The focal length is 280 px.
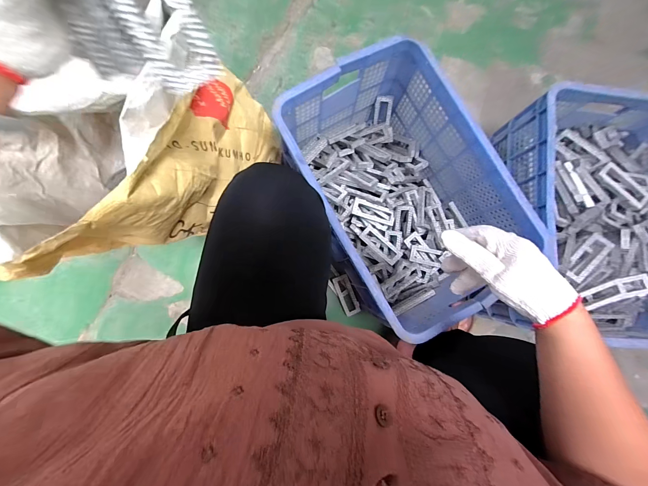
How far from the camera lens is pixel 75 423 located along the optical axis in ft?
0.429

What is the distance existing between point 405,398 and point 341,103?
636mm

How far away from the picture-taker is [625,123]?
2.043 feet

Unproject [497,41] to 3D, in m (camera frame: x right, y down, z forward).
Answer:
(0.556, -0.646, 0.883)

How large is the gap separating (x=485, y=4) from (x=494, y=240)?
3.192 feet

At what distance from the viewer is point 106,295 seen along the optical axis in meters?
0.738

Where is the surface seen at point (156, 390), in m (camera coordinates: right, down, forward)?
(-0.095, 0.084, 0.156)

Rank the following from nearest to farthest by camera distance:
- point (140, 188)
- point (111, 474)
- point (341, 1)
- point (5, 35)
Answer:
point (111, 474) → point (5, 35) → point (140, 188) → point (341, 1)

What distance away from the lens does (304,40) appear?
2.728 feet

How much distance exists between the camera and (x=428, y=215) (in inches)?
27.85

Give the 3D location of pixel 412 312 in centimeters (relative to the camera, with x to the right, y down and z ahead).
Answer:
(19.8, 15.5, 61.3)

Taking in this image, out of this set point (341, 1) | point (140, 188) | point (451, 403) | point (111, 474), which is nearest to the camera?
point (111, 474)

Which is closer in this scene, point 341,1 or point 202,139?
point 202,139

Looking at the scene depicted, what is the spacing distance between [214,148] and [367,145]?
43.3 cm

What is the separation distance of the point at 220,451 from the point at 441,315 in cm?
47.4

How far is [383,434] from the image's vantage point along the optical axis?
0.174m

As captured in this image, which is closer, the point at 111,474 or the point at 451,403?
the point at 111,474

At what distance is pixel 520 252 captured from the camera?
0.988 ft

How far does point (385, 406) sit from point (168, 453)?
0.430 feet

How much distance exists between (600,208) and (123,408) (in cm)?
83.9

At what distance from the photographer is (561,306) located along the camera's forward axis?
0.276 m

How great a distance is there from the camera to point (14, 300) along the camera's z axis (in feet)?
2.314
